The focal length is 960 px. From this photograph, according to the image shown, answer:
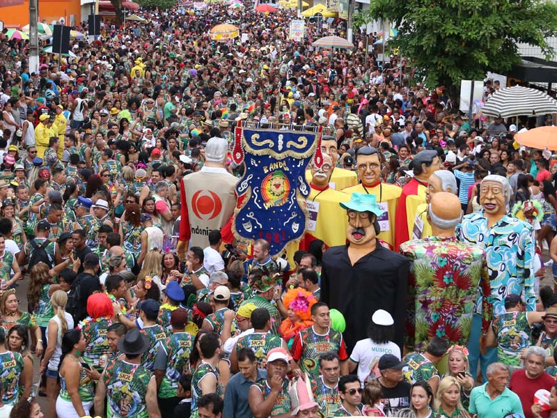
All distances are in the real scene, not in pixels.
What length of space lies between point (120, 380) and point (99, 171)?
7.69 m

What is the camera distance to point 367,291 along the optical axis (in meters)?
7.30

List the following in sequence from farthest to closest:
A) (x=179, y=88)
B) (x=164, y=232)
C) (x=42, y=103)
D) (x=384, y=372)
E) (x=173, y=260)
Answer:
1. (x=179, y=88)
2. (x=42, y=103)
3. (x=164, y=232)
4. (x=173, y=260)
5. (x=384, y=372)

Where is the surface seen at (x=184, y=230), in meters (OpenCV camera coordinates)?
(-1.06, 0.24, 10.77)

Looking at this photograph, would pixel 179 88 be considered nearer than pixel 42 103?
No

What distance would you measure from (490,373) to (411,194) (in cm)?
349

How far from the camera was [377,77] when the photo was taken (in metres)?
31.4

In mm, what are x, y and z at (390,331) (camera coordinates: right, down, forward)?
(810, 881, 6930)

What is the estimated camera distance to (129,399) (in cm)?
685

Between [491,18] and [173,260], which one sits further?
[491,18]

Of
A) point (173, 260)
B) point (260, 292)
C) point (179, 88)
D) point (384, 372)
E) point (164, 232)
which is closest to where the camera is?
point (384, 372)

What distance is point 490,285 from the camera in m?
8.06

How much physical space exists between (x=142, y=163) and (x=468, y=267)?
795cm

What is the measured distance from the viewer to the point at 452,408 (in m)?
6.34

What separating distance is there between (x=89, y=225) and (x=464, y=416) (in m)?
5.69

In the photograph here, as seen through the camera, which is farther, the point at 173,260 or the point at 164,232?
the point at 164,232

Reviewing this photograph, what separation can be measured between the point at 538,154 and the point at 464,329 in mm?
7609

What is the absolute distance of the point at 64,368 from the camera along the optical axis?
7285 millimetres

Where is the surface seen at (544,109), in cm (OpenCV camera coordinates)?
(520, -195, 1878)

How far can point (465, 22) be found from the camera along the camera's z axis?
2338cm

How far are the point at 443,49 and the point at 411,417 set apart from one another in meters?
19.3

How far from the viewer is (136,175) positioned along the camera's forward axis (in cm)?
1229

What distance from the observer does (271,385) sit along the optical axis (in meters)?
6.25
